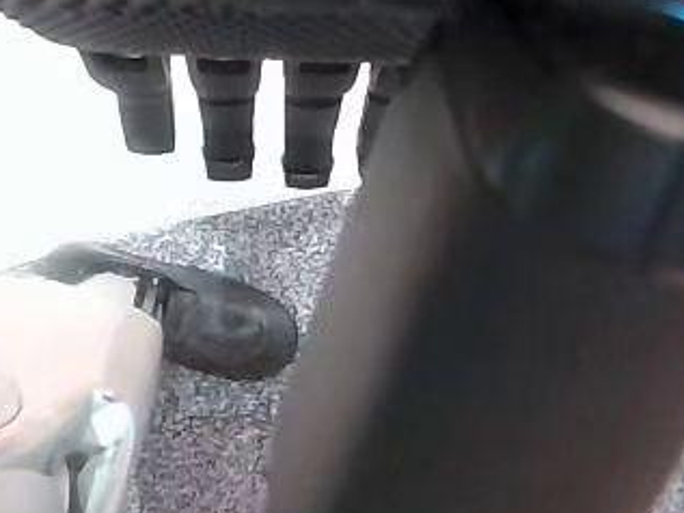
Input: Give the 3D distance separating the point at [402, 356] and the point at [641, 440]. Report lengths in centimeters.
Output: 2.3 cm
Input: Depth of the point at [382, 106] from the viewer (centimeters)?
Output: 14.8 cm
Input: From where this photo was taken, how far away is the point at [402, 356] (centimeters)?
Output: 6.8 cm
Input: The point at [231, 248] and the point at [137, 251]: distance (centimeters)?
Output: 7.2 cm
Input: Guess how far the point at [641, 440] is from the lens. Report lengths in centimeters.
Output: 6.7 cm
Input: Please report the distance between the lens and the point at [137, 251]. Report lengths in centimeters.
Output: 47.7 cm
